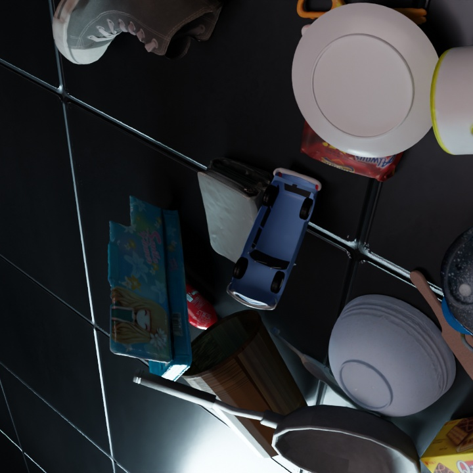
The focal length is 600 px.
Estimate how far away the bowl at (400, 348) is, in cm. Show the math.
Endpoints: (328, 355), (454, 355)
Physical size: about 14.3 cm
Size in pixels = 454 - 328 = 126 px
Distance from the camera = focal length * physical size / size in pixels = 600 * 14.3 / 126 = 68.1 cm
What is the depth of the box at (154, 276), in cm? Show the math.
Endpoints: (146, 202), (152, 373)
Physical size: about 22.1 cm
Size in pixels = sqrt((152 - 146)^2 + (373 - 202)^2) = 171 px
Distance from the camera = focal length * physical size / size in pixels = 600 * 22.1 / 171 = 77.5 cm
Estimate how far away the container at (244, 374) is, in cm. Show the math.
Endpoints: (243, 310), (271, 457)
Physical size: about 20.6 cm
Size in pixels = sqrt((271 - 243)^2 + (457 - 310)^2) = 150 px
Distance from the camera = focal length * physical size / size in pixels = 600 * 20.6 / 150 = 82.4 cm
